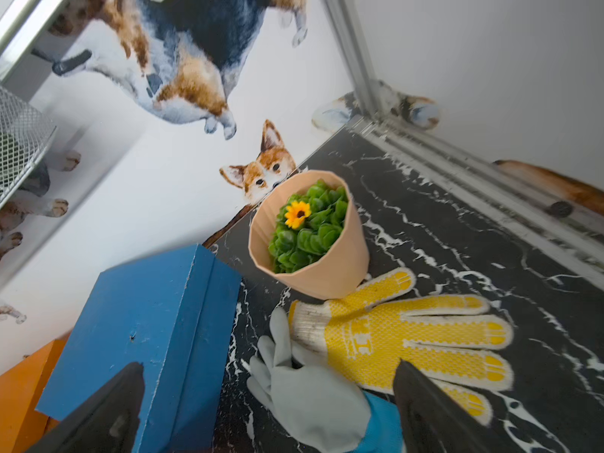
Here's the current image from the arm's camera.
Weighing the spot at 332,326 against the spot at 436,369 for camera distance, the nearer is the spot at 436,369.
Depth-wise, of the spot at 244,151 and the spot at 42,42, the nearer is the spot at 42,42.
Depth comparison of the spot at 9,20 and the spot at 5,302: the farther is the spot at 5,302.
